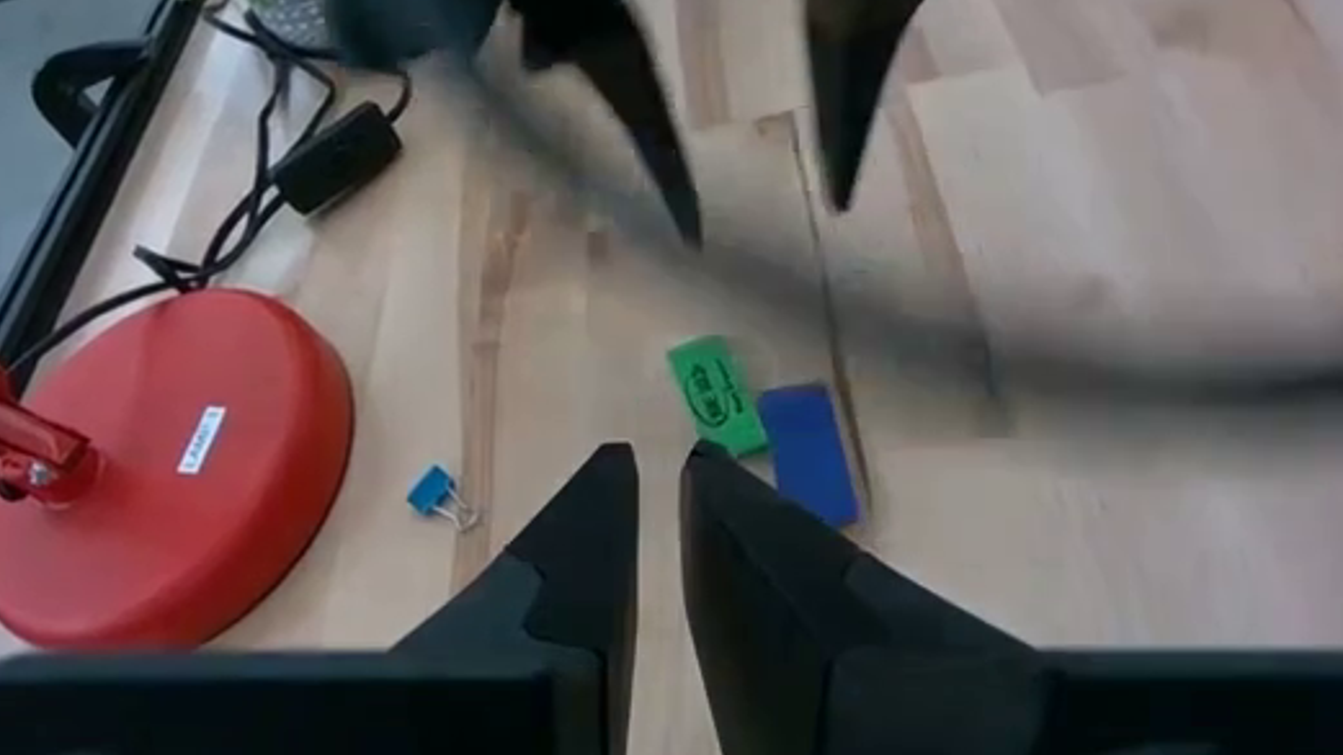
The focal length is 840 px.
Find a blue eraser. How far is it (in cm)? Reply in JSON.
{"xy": [797, 413], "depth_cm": 25.7}
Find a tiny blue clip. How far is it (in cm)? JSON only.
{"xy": [431, 496], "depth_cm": 27.9}
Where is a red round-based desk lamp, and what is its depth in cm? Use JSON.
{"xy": [163, 483], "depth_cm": 28.8}
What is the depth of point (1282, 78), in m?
0.280
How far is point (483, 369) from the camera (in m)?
0.311
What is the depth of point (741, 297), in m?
0.295
